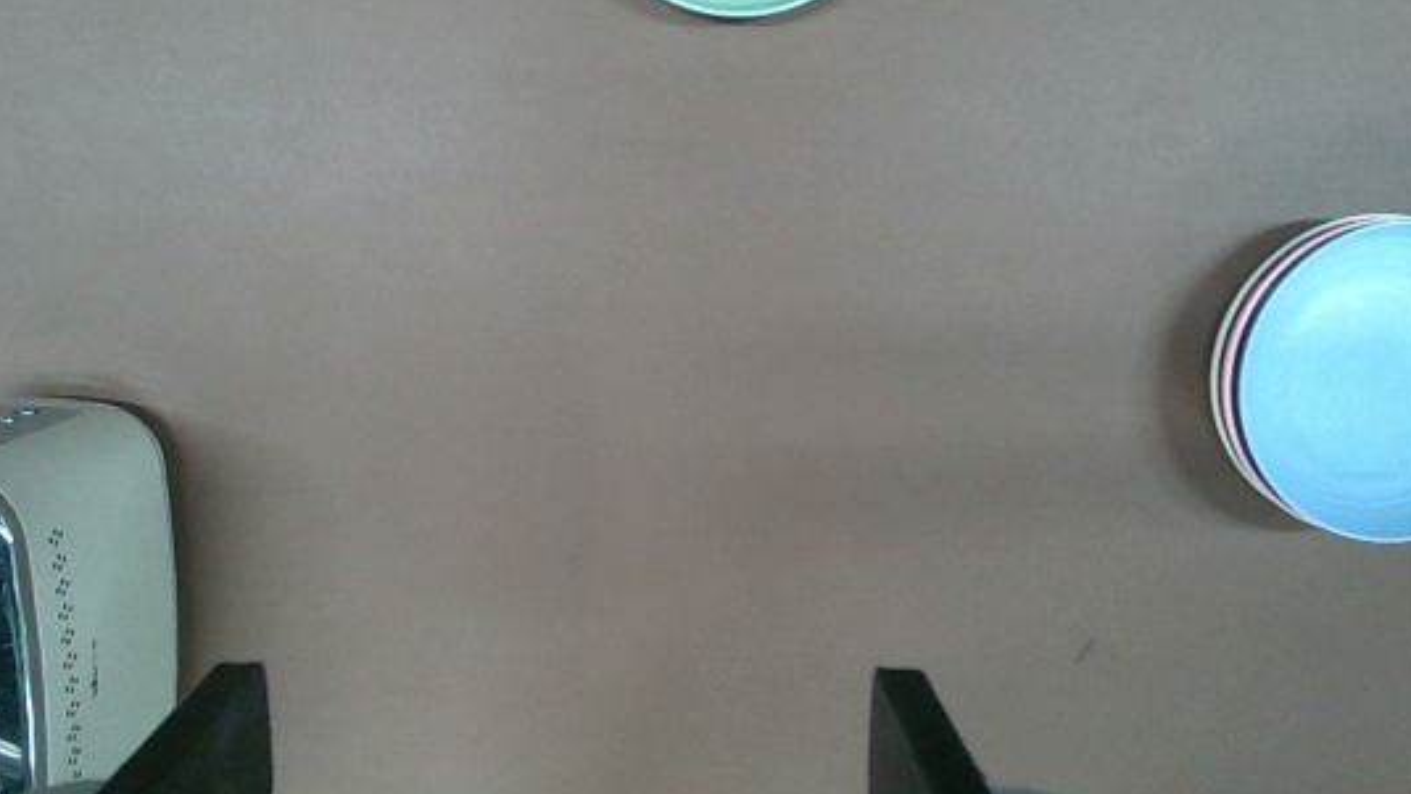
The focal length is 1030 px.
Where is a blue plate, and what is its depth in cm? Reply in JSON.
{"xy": [1354, 357], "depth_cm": 63.1}
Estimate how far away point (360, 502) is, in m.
0.65
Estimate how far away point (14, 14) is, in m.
0.61
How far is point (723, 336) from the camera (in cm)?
64.1
